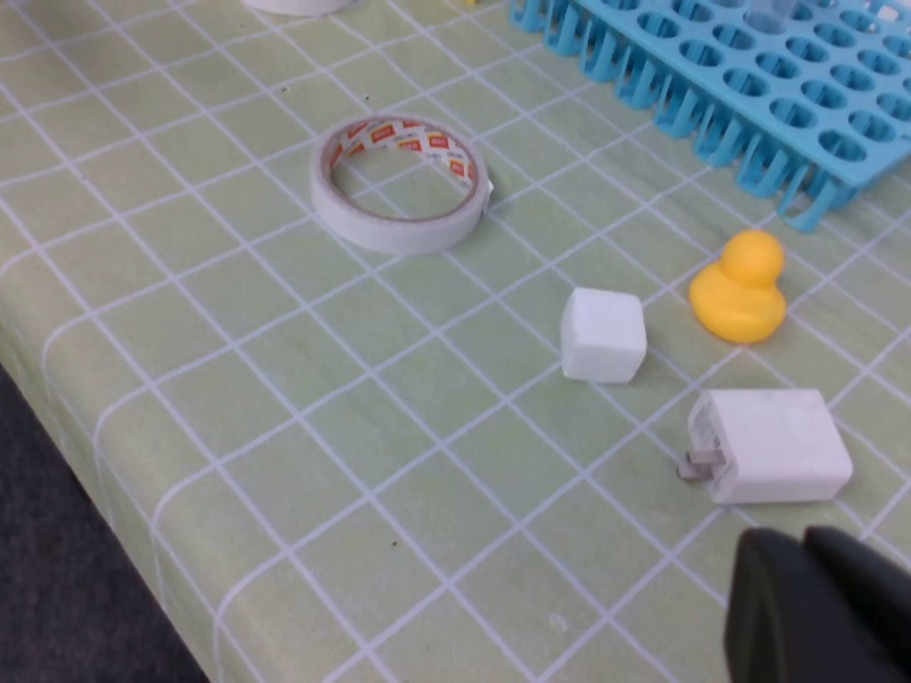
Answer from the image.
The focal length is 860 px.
The white cube located at <605, 335> is at a depth of 15.7 in.
Depth-wise, of the rubber duck located at <740, 289> and the white charger located at <772, 446>, the nearer is the white charger.
Side to side, the width of the white cube located at <605, 335> is about 1.6 in.
